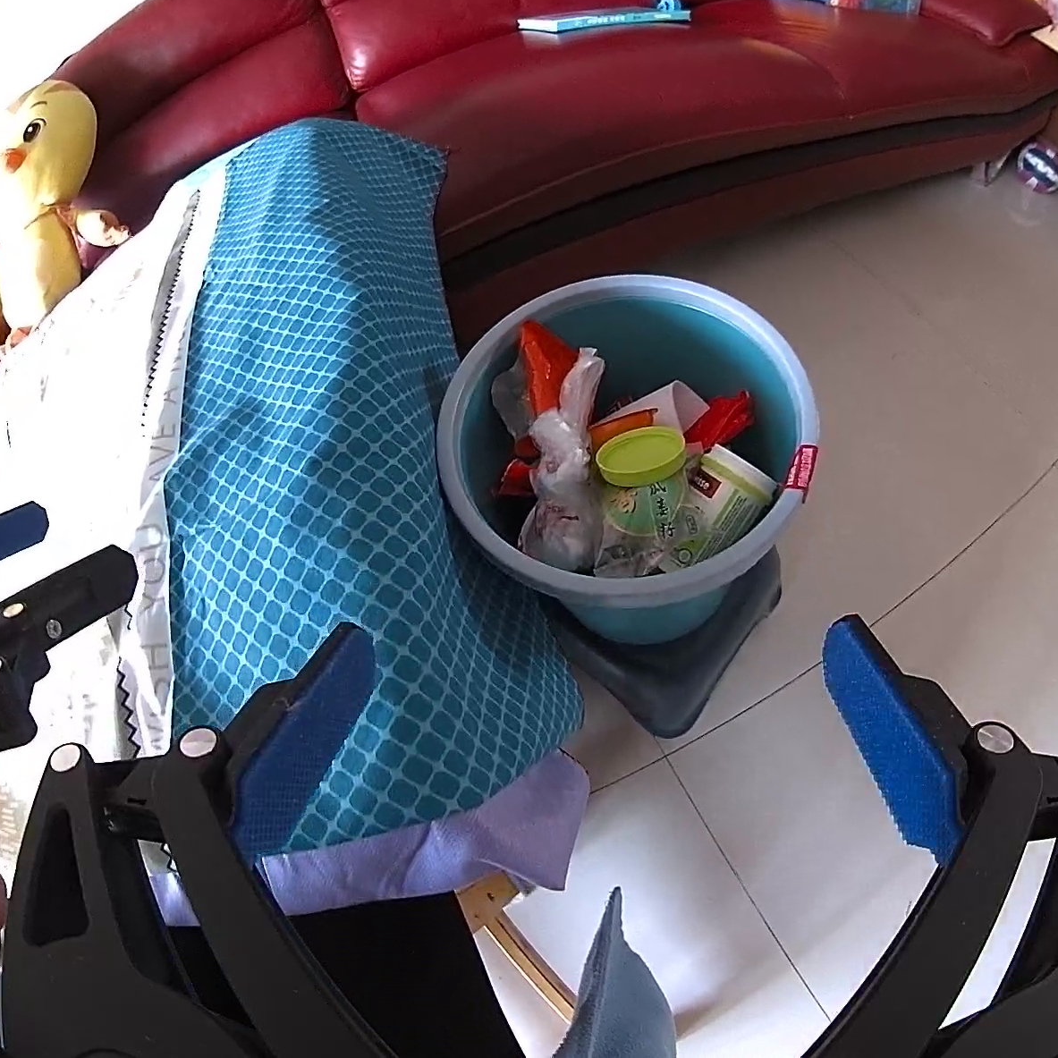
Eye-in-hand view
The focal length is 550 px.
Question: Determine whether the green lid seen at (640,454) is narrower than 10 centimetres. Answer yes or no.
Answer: Yes

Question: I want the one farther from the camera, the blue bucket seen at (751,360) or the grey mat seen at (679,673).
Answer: the grey mat

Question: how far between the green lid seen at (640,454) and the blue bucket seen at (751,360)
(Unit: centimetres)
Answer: Just about 11.0 centimetres.

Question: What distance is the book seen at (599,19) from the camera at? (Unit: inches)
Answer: Its depth is about 29.1 inches.

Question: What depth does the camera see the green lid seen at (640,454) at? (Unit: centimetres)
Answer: 33.7 centimetres or so.

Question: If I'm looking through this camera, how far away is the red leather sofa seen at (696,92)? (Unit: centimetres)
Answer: The red leather sofa seen at (696,92) sits about 63.4 centimetres away.

